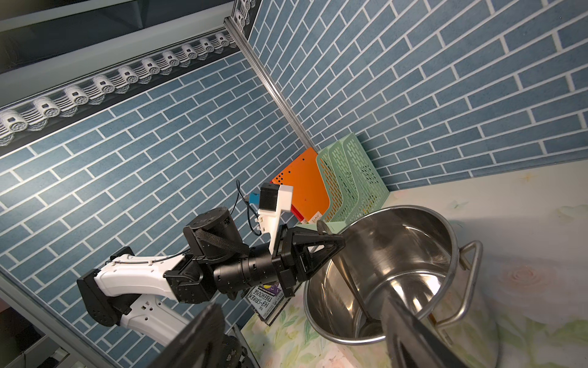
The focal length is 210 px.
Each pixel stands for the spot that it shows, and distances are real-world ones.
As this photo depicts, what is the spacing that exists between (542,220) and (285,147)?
0.797 meters

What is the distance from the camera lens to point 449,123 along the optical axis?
0.585 meters

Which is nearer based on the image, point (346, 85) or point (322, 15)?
point (322, 15)

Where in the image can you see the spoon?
[350,280]

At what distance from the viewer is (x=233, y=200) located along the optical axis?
834 mm

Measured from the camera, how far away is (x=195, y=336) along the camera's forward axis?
7.1cm

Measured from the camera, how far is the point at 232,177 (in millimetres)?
836

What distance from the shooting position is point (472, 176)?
0.632 meters

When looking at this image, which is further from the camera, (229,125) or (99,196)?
(229,125)

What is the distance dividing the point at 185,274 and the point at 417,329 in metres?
0.338

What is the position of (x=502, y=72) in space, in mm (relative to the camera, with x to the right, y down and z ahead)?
(461, -248, 463)

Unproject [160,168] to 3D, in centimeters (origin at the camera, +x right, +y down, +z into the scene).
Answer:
(-48.1, -7.4, 72.8)

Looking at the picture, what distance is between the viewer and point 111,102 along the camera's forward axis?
2.229 ft

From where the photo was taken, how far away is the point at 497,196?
501 millimetres

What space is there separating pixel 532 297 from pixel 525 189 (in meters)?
0.269

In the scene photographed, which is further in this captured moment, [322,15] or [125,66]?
[125,66]

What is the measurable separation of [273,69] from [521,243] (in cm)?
93.7

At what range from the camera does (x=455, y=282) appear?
249 mm
